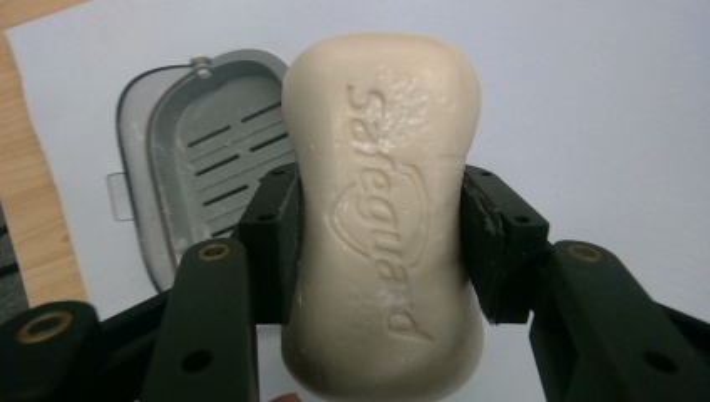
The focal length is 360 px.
**Question:** At which pixel can you see the cream soap bar, and how far away, in cm?
**Answer:** (384, 218), 7 centimeters

**Question:** Find a grey slotted soap dish. Give the pixel, then the depth in cm.
**Answer:** (198, 158), 18 centimeters

**Question:** Straight-line distance, the point at (459, 46) to the point at (558, 185) (cm)? A rough figure will do.
**Answer:** 11

**Question:** Is the point at (590, 196) more in the foreground than the point at (380, 181)? Yes or no?
**Answer:** No

